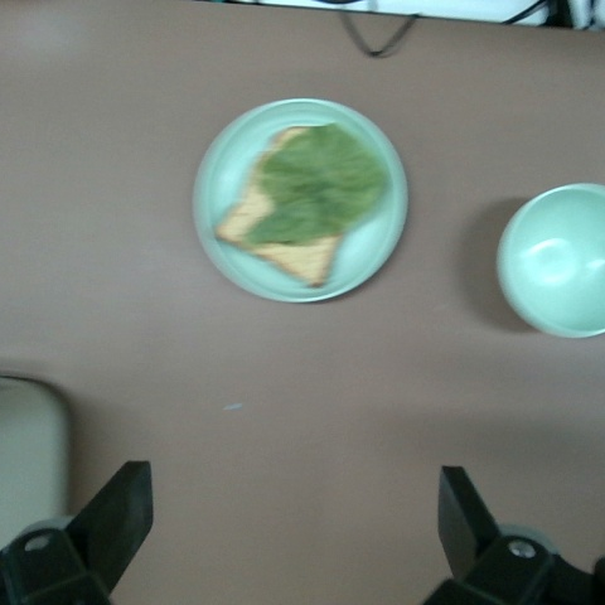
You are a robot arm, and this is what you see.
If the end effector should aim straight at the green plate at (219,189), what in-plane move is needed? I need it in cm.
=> Left 9.6cm and up 15.1cm
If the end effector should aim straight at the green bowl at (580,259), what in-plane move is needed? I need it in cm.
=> Right 25.6cm and up 8.2cm
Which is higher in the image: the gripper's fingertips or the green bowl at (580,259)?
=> The green bowl at (580,259)
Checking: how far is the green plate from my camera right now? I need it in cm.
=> 48.5cm
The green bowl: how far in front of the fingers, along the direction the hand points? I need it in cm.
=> 31.7cm
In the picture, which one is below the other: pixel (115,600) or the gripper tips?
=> Pixel (115,600)
